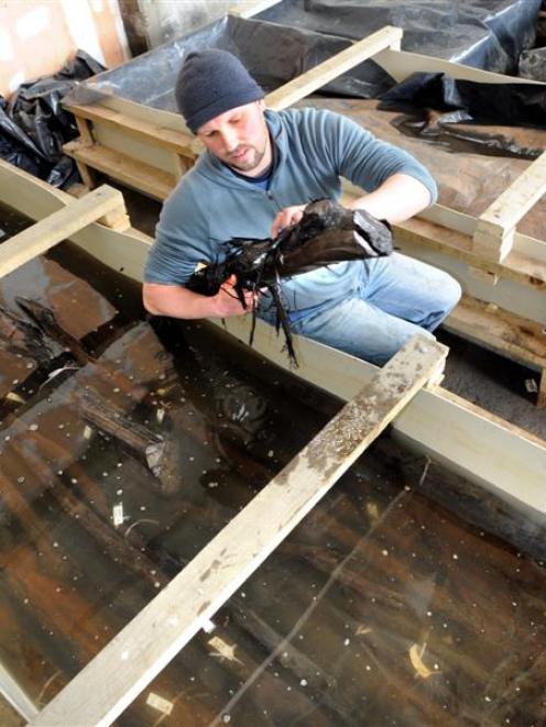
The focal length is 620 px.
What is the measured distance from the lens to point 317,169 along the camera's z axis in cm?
172

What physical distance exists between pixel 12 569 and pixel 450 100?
253cm

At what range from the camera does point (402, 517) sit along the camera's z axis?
5.40 ft

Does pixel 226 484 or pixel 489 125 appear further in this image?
pixel 489 125

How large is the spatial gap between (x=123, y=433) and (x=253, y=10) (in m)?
2.70

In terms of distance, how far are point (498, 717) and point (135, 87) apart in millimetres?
3046

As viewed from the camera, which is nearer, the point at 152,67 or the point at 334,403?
the point at 334,403

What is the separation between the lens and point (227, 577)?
48.3 inches

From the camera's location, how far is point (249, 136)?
5.03ft

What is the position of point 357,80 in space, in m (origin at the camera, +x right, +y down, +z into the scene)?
(0.41, -1.39, 3.07)

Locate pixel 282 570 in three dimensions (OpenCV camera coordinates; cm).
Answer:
(2, 53, 159)

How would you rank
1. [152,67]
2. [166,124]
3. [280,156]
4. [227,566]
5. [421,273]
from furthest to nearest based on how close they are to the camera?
[152,67] → [166,124] → [421,273] → [280,156] → [227,566]

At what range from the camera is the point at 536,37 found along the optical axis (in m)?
3.36

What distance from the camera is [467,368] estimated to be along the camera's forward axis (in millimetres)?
2441

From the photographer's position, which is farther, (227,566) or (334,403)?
(334,403)

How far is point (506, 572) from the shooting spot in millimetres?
1518

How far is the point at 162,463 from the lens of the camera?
183 cm

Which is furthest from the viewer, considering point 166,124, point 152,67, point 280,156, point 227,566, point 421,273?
point 152,67

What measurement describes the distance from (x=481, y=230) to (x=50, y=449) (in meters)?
1.50

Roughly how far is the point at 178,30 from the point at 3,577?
322 centimetres

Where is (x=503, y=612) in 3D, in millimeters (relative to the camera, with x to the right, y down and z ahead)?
(539, 581, 1457)

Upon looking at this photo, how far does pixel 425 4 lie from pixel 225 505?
9.39 ft

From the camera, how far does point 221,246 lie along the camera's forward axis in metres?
1.70
